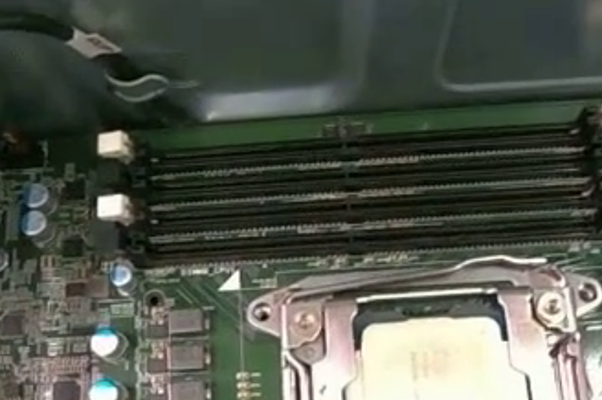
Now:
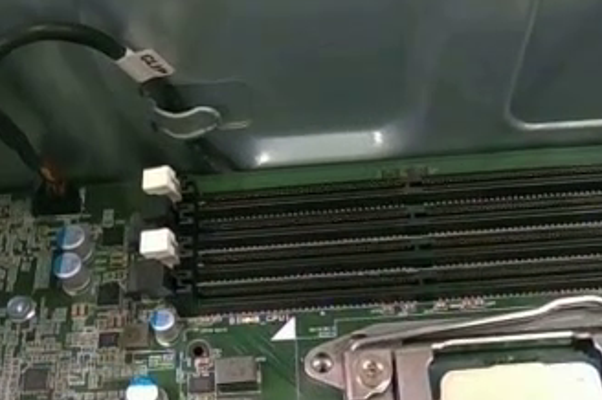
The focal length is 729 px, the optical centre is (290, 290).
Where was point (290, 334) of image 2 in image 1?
[235, 285]
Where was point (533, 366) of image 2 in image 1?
[442, 319]
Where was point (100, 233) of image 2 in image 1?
[63, 187]
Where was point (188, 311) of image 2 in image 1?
[144, 264]
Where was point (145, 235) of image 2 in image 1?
[102, 200]
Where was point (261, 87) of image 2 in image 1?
[205, 57]
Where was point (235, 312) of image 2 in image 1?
[187, 265]
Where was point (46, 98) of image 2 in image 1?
[2, 72]
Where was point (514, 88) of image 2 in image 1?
[443, 58]
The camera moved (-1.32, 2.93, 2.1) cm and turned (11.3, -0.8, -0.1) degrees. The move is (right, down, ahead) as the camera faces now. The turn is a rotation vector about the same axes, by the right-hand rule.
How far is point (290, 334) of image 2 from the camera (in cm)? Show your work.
Same point in image 1: (235, 285)
Lens distortion: small
With the camera's turn undone = (235, 285) rotated by (-11.3, 0.8, 0.1) degrees = (244, 430)
Shift in y = 430 - 334 = 96 px
Pixels from centre = 430 - 290 = 140 px
Depth = (focal length × move down - pixels from centre × move ahead) / shift = (729 × 2.93 - 140 × 2.1) / 96 = (2135.97 - 294) / 96 = 1841.97 / 96 = 19.2 cm
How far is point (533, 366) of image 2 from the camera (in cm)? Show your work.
Same point in image 1: (442, 319)
Lens distortion: small
With the camera's turn undone = (442, 319) rotated by (-11.3, 0.8, 0.1) degrees = (457, 467)
Shift in y = 467 - 366 = 101 px
Pixels from centre = 467 - 290 = 177 px
Depth = (focal length × move down - pixels from centre × move ahead) / shift = (729 × 2.93 - 177 × 2.1) / 101 = (2135.97 - 371.7) / 101 = 1764.27 / 101 = 17.5 cm
